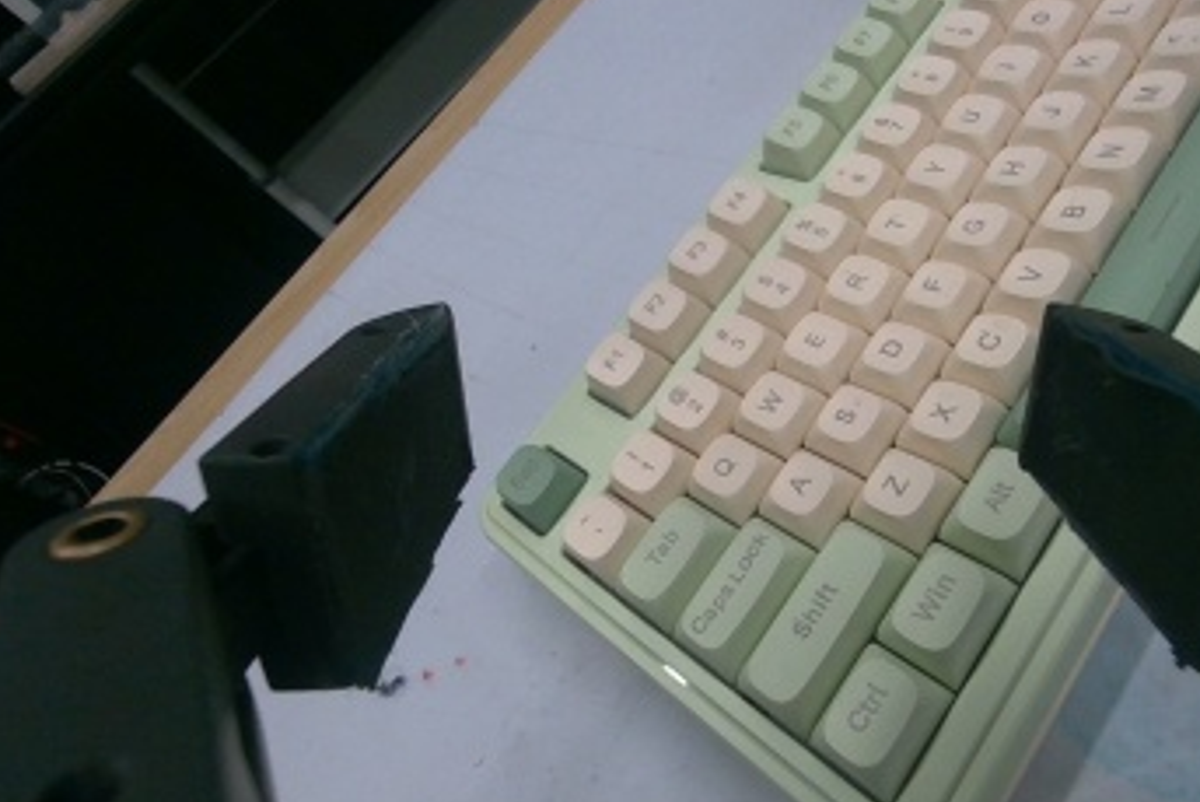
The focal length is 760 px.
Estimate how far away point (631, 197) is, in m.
0.308
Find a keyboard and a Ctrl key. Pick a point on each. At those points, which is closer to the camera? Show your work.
Keyboard: at (1047, 141), depth ≈ 18.6 cm
Ctrl key: at (883, 716), depth ≈ 13.4 cm
Comparison: 13.4 < 18.6
Closer: Ctrl key
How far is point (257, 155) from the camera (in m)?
1.427
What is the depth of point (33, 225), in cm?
128.8
